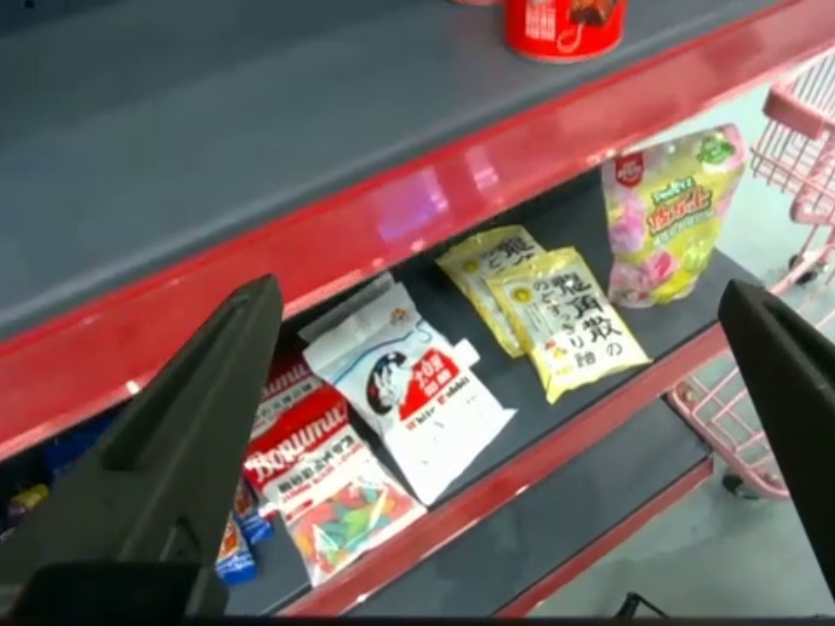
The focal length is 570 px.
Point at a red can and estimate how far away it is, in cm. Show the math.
Position in the image: (561, 32)
Opposite edges: (507, 31), (621, 31)
Apparent size = 621 - 507 = 114 px
True size ≈ 5.9 cm
Distance from the camera = focal length · true size / apparent size = 570 · 5.9 / 114 = 29.5 cm
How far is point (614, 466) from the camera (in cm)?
101.6
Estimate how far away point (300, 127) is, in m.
0.276
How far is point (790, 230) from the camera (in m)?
1.336
